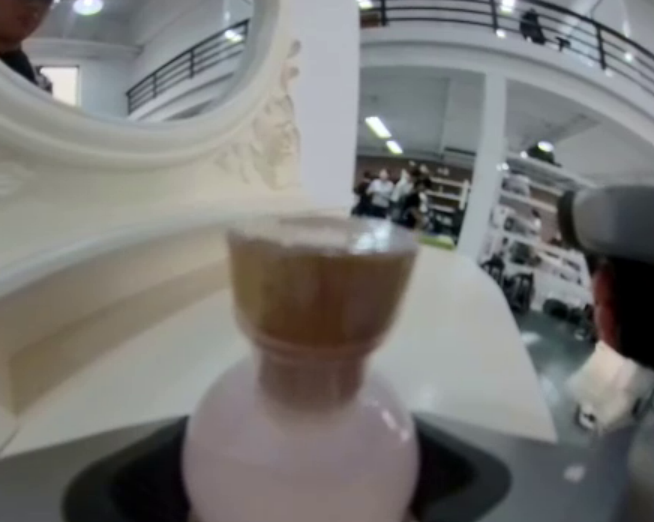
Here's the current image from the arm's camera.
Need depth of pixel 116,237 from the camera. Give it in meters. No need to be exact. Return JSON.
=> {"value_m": 0.10}
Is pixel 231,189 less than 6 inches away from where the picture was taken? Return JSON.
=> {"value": false}
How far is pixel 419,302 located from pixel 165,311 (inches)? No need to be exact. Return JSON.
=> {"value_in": 11}
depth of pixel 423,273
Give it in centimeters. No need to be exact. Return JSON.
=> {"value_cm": 36}
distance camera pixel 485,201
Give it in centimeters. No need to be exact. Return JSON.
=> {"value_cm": 224}
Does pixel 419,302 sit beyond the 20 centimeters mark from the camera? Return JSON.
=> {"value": true}
